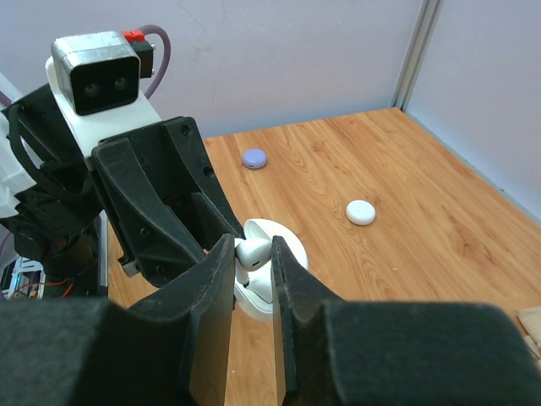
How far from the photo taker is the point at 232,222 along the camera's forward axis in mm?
209

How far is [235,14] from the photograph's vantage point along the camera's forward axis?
60.9cm

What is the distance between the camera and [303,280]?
0.094 m

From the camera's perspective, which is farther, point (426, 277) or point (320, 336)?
point (426, 277)

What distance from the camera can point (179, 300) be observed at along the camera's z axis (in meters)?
0.077

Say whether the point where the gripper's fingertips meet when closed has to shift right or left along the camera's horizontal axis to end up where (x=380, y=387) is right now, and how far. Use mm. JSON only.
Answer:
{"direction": "right", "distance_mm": 17}

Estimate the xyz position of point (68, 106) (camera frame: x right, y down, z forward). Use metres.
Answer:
(-0.125, -0.059, 0.204)

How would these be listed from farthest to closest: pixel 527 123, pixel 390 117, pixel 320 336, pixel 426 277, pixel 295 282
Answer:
pixel 390 117 > pixel 527 123 > pixel 426 277 > pixel 295 282 > pixel 320 336

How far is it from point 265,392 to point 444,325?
398 millimetres

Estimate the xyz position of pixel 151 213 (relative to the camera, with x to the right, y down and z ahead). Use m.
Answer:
(-0.069, 0.008, 0.196)

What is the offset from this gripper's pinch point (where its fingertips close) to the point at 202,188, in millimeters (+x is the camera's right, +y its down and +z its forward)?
(-37, -28, 67)

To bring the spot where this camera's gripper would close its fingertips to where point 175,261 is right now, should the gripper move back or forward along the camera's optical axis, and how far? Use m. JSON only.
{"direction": "forward", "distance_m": 0.056}

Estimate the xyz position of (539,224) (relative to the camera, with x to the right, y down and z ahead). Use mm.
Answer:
(493, 43, 590)

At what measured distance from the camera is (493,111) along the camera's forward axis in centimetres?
64.1

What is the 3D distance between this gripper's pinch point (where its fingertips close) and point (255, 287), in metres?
0.037

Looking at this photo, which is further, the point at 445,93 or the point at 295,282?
the point at 445,93

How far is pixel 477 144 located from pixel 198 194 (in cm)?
69.1

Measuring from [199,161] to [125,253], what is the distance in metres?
0.085

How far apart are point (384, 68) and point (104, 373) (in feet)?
2.929

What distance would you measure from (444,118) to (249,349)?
67.3 cm

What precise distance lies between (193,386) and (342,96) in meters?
0.833

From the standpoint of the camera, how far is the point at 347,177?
64.9 centimetres

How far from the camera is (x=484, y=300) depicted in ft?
1.519

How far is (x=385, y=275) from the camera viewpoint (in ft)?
1.607

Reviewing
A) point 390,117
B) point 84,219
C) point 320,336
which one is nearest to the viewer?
point 320,336

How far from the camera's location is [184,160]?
0.218 m

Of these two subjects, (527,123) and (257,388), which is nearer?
(257,388)
